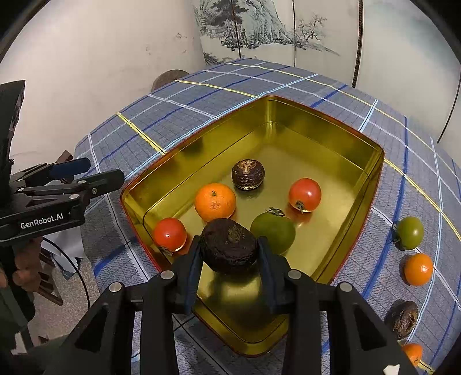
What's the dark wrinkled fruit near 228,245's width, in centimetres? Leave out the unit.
3.5
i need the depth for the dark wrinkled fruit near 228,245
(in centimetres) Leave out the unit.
10.1
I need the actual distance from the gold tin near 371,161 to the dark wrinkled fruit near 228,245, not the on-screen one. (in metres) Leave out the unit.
0.195
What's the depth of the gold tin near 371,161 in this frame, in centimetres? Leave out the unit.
16.1
